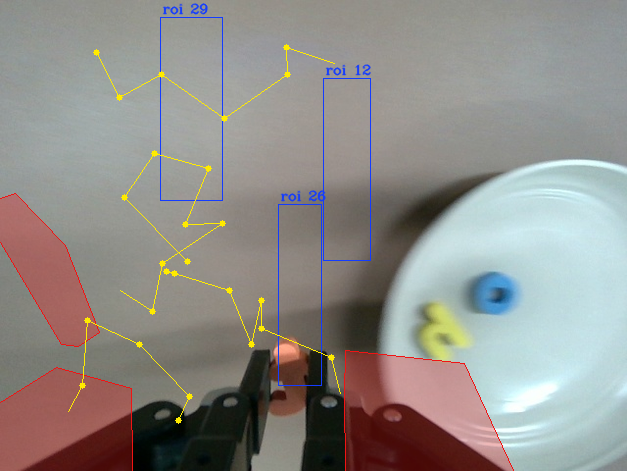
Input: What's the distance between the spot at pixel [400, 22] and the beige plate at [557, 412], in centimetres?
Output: 26.3
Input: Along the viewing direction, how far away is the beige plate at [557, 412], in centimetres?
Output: 25.0
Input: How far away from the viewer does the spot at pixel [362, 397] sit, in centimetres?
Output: 24.1
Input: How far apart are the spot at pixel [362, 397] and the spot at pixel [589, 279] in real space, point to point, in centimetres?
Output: 16.0
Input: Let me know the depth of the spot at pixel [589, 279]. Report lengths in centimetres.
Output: 23.3
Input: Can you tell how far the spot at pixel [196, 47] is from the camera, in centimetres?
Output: 19.4
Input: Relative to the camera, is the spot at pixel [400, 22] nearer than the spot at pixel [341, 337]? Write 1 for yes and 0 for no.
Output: 1
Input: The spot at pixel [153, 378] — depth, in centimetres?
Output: 22.7
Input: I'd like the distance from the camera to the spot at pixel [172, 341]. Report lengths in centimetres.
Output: 22.4
